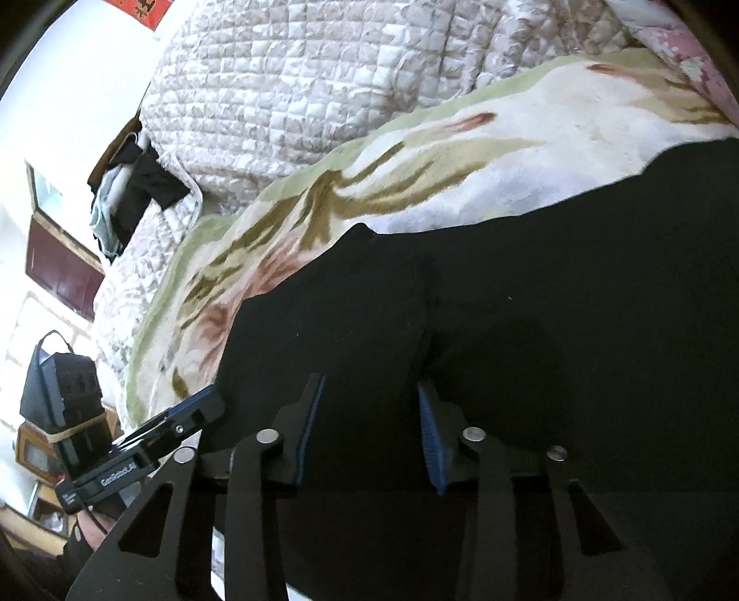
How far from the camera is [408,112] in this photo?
1.083 feet

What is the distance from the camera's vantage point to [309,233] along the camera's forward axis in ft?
0.993

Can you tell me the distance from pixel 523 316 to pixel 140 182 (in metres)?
0.772

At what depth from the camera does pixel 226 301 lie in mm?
352

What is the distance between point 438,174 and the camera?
7.61 inches

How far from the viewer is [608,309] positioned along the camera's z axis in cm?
7.9

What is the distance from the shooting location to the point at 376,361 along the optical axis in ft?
0.424

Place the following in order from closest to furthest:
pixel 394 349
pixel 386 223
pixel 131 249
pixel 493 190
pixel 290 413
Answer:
pixel 290 413 → pixel 394 349 → pixel 493 190 → pixel 386 223 → pixel 131 249

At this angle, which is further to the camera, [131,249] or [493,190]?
[131,249]

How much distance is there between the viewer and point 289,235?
31.9cm

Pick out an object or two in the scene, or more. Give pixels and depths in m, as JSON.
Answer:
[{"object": "blanket", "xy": [416, 153], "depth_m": 0.220}, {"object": "black pants", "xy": [531, 301], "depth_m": 0.102}]

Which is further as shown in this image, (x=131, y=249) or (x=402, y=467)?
(x=131, y=249)

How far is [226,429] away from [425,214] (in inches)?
8.09

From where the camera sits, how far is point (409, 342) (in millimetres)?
125

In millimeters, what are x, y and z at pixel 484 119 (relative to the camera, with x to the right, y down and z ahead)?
(111, -180, 208)

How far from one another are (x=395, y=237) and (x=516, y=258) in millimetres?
83

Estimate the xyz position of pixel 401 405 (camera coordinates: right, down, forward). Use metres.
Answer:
(0.014, 0.040, 0.112)

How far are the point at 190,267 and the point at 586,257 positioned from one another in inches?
23.05
